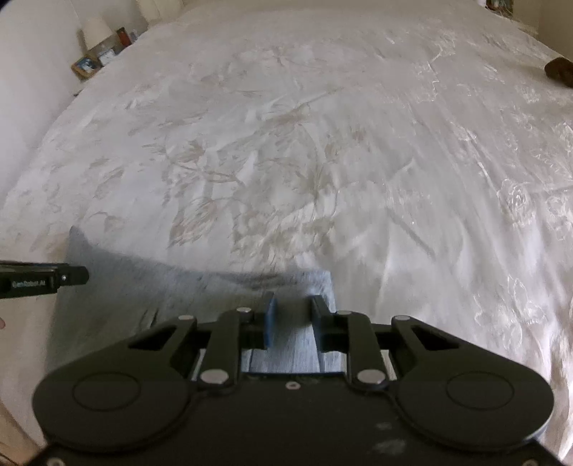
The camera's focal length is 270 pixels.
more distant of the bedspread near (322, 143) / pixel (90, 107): pixel (90, 107)
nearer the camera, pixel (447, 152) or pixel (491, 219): pixel (491, 219)
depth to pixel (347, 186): 245 mm
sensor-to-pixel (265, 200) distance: 254 mm
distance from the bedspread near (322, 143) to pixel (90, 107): 800 mm
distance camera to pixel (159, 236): 261 mm
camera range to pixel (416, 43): 423 mm
